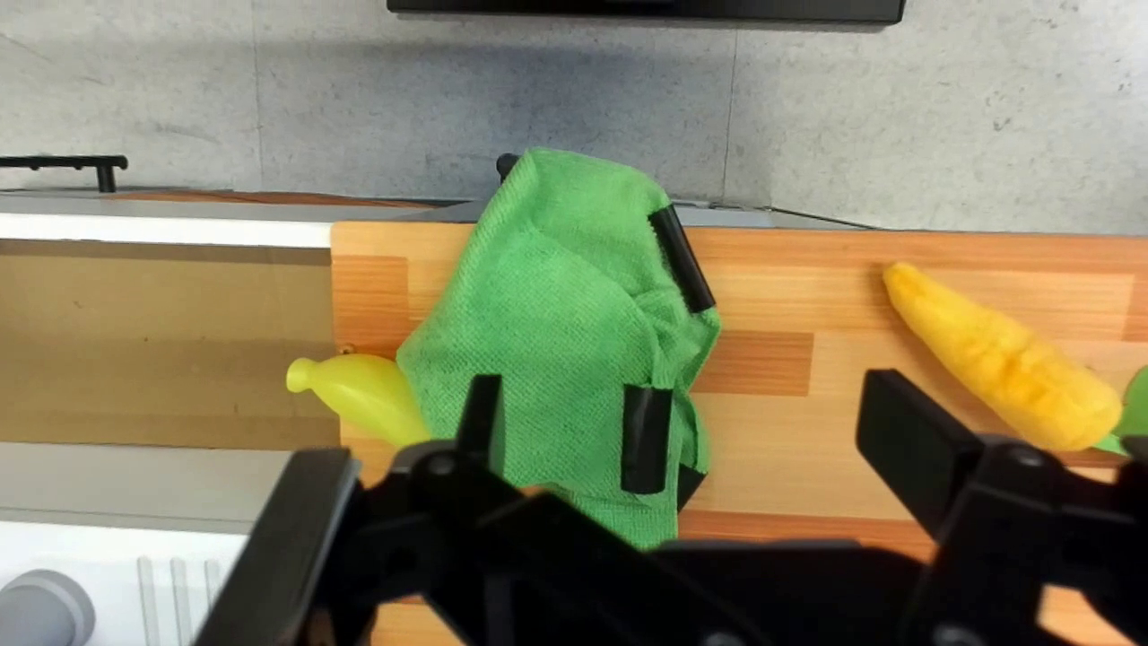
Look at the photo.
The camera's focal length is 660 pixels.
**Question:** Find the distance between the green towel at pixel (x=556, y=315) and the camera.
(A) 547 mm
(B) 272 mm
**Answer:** (B) 272 mm

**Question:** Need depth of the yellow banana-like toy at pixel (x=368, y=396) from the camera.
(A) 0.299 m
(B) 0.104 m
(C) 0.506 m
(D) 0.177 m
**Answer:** (A) 0.299 m

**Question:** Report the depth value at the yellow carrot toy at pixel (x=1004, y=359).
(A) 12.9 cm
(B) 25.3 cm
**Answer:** (B) 25.3 cm

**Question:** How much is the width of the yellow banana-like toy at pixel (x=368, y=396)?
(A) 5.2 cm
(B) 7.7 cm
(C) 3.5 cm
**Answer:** (C) 3.5 cm

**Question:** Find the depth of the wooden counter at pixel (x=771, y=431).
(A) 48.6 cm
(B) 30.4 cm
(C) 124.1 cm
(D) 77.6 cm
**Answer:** (B) 30.4 cm

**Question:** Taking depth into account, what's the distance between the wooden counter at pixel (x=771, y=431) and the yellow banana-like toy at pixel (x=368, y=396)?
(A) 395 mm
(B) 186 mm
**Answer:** (B) 186 mm

